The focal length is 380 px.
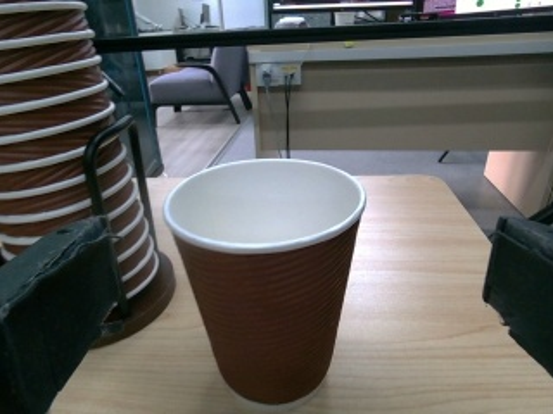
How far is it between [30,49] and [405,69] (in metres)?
1.432

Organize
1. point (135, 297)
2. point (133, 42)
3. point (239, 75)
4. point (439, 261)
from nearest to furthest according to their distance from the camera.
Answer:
point (135, 297) < point (439, 261) < point (133, 42) < point (239, 75)

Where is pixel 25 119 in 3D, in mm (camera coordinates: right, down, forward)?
(-121, -42, 177)

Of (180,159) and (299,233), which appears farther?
(180,159)

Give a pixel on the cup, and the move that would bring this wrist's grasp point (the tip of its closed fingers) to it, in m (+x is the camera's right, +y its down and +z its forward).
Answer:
[266, 285], offset (-0.010, 0.023, 0.028)

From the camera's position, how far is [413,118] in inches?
58.28

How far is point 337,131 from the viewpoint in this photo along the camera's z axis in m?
1.529

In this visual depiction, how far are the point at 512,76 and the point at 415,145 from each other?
405 mm

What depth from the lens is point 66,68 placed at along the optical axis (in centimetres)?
18.2

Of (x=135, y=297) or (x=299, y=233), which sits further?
(x=135, y=297)

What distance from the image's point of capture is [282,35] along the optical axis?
3.364ft

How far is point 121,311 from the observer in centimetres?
23.6

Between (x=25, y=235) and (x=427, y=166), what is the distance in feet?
7.598

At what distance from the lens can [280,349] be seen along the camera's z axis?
0.535 feet

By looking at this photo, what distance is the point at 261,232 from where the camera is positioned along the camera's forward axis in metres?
0.210

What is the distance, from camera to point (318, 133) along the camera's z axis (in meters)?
1.536

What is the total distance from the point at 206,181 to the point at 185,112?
3.792 m

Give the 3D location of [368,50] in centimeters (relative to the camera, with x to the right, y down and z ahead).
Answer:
(33.4, -56.6, 136.0)
